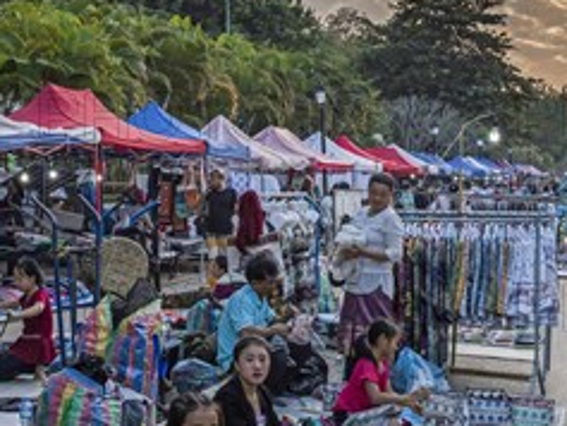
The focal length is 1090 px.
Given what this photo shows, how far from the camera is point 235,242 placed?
56.0 ft

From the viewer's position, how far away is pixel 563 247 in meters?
24.7

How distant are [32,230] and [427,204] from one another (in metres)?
11.4

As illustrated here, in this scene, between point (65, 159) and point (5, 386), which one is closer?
point (5, 386)

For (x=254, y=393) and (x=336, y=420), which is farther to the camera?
(x=336, y=420)

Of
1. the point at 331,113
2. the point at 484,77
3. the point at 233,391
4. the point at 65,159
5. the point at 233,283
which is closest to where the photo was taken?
the point at 233,391

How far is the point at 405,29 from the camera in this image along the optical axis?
6497 cm

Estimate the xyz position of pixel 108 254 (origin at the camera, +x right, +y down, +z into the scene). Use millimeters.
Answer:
(-1762, 420, 11032)

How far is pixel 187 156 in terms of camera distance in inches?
857

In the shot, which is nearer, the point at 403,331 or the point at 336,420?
the point at 336,420

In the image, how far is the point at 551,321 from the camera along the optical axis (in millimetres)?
10271

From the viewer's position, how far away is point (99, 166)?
1755 cm

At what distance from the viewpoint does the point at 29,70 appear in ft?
80.5

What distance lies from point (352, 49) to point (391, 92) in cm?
1188

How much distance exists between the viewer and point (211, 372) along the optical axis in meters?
9.13

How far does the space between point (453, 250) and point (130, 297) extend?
10.00ft

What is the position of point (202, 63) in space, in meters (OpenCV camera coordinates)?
(-2.47, -4.55, 33.11)

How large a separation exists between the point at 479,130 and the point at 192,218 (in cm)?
4780

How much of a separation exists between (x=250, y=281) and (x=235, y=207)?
32.4 ft

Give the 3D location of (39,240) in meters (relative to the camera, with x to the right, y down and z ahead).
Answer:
(-3.96, 0.44, 17.75)

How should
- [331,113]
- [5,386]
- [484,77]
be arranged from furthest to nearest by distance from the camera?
[484,77] → [331,113] → [5,386]

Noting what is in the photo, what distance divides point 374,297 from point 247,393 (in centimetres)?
327

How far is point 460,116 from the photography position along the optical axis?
6590 cm
